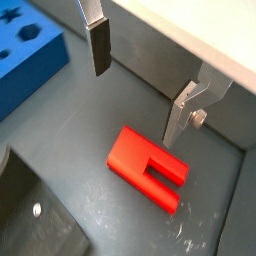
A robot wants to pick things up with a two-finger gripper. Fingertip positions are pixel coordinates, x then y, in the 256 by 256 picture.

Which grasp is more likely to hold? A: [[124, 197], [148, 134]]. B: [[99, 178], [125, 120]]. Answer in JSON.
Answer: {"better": "A", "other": "off_balance"}

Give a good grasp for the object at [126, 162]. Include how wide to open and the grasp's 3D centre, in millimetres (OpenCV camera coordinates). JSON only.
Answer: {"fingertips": [[133, 200], [156, 142]], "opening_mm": 75, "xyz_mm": [30, 44, 222]}

